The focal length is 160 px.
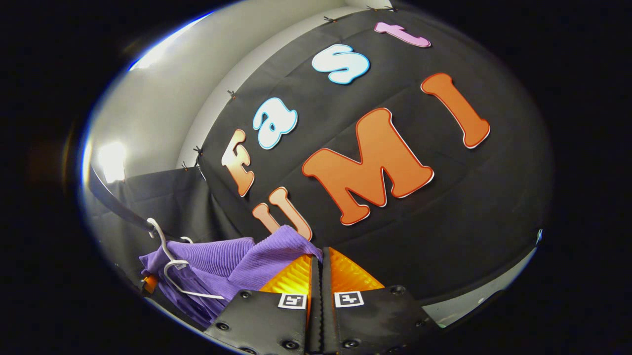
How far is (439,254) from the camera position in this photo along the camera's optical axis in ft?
1.471

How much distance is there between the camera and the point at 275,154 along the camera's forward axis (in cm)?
66.5

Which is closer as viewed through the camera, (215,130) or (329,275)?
(329,275)

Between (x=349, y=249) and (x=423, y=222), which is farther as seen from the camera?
(x=349, y=249)

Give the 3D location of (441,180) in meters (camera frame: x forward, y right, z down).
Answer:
(0.421, 0.426, -0.003)

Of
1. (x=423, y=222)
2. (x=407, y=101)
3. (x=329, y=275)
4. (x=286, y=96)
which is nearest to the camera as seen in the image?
(x=329, y=275)

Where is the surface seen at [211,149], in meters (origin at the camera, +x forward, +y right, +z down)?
(0.895, -0.735, -0.254)

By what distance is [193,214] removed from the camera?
0.763 metres

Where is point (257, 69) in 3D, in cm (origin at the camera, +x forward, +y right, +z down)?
(68.1, -36.2, -77.2)

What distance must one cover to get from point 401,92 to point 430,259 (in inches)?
29.82

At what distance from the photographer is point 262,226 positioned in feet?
2.626

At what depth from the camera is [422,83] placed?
0.364 metres

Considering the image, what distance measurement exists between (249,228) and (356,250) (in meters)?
0.632

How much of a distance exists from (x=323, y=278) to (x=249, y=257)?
90 mm

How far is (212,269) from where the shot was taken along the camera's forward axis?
0.454 feet

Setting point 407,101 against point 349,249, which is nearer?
point 407,101

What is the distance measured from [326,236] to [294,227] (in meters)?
0.160

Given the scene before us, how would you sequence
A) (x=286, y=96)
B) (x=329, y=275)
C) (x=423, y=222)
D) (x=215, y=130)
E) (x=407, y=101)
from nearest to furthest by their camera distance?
(x=329, y=275), (x=407, y=101), (x=423, y=222), (x=286, y=96), (x=215, y=130)

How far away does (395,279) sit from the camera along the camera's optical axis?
1.794 feet

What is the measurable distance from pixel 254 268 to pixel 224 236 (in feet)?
3.194

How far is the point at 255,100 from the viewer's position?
2.274 feet

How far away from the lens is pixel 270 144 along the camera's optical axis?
0.673 meters

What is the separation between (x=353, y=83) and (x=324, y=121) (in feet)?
0.705
